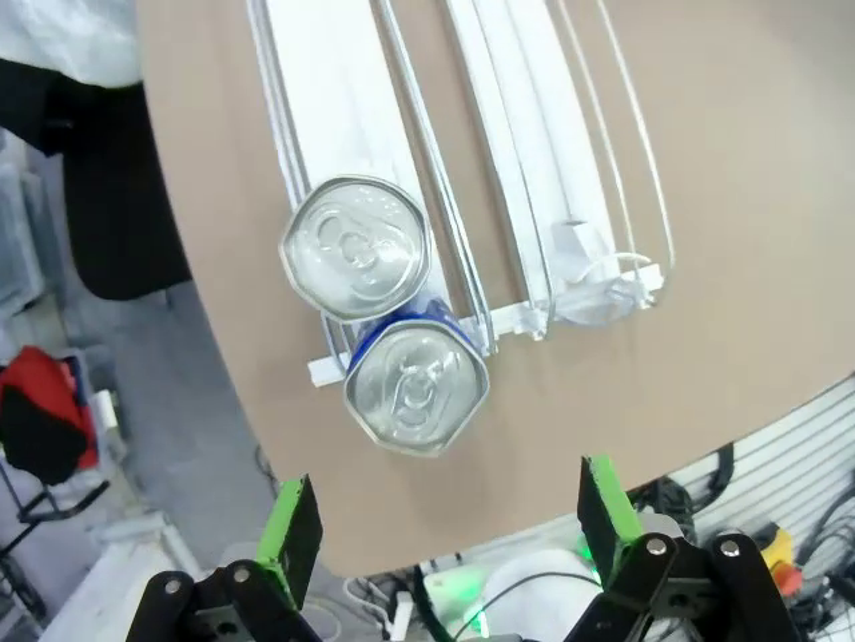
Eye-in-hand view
* **the silver-topped can near (354, 248) - width (centimeters):** 5.1
